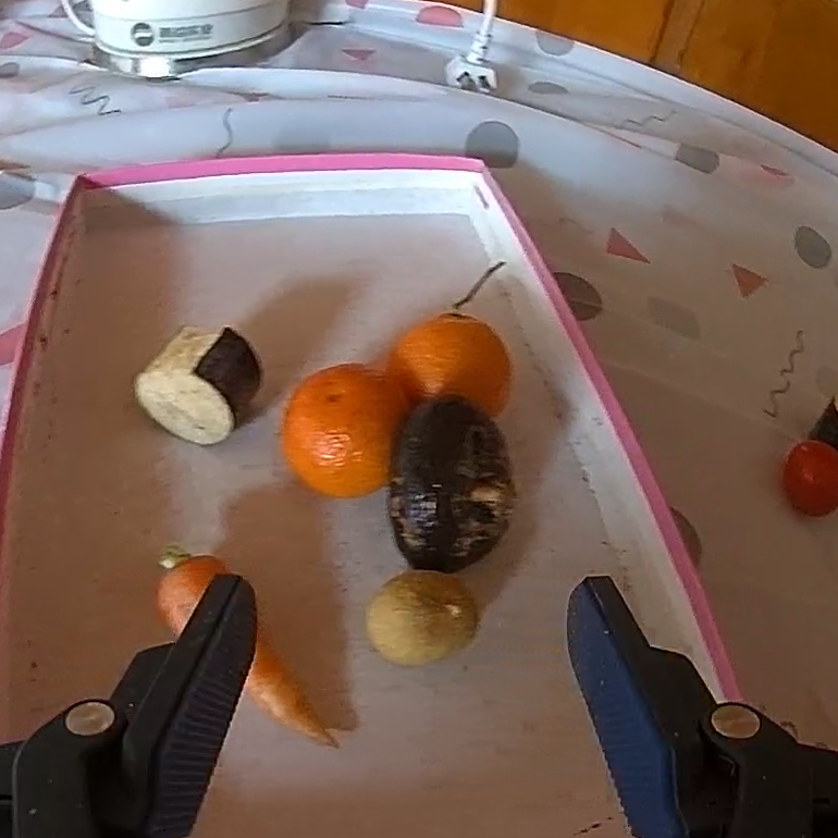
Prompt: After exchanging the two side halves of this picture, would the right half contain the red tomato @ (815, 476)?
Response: no

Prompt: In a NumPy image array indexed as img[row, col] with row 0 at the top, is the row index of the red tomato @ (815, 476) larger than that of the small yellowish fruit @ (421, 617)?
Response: no

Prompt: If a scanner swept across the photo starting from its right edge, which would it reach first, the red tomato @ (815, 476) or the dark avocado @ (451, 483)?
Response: the red tomato

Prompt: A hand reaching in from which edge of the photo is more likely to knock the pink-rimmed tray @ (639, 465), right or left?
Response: right

